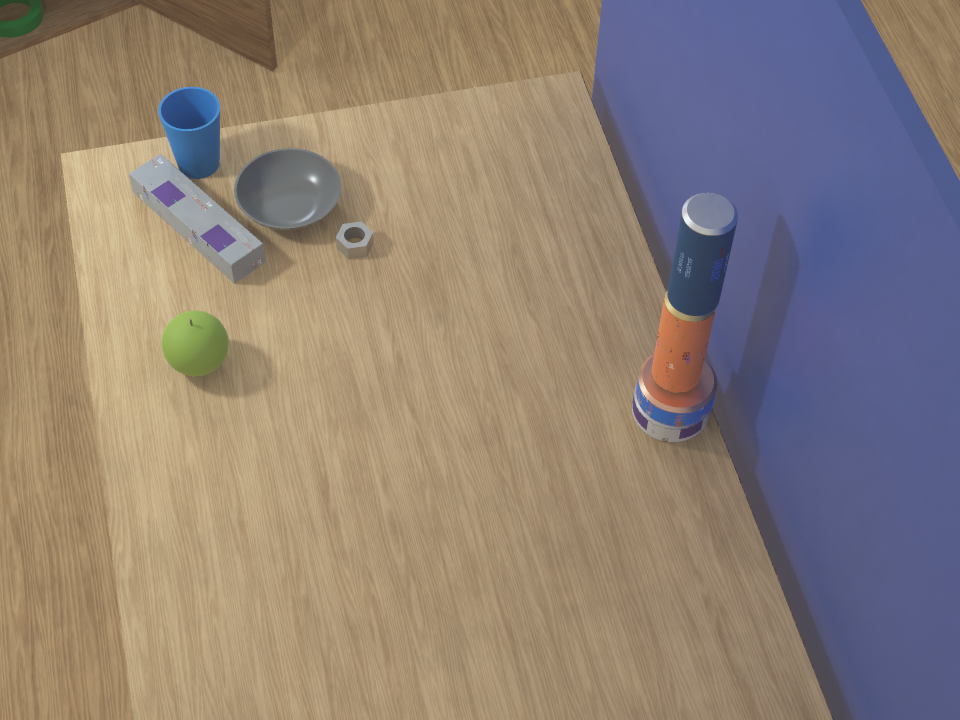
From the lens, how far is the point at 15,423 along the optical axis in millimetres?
2566

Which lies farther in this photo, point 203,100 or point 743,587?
point 203,100

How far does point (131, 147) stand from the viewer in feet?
6.68

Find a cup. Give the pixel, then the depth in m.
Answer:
(192,130), 1.925 m

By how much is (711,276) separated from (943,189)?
0.38 meters

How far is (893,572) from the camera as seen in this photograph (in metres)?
1.45

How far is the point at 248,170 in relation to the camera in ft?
6.50

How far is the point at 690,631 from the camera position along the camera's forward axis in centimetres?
166.4

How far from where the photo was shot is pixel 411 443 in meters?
1.79

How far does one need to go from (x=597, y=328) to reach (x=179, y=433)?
488mm

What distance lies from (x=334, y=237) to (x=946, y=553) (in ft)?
2.92

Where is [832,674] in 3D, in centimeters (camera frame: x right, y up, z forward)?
(35.8, -32.0, 166.4)

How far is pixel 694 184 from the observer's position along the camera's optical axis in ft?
5.97

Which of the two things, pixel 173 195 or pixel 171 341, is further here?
pixel 173 195

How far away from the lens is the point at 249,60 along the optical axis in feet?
9.99

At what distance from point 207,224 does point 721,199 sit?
2.163 ft

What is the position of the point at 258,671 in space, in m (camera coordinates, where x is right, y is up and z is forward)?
(-0.220, -0.310, 1.629)

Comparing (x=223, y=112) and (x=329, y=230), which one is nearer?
(x=329, y=230)
